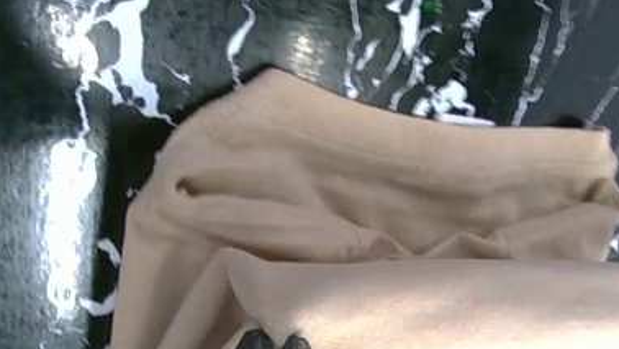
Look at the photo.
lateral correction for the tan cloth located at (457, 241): Right.
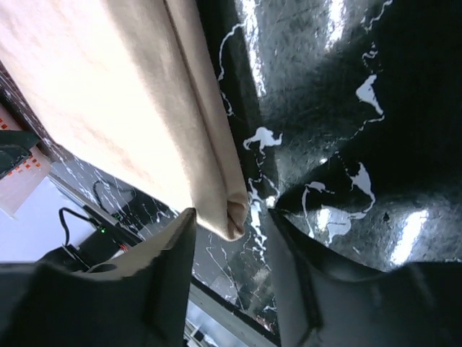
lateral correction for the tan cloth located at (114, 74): Left.
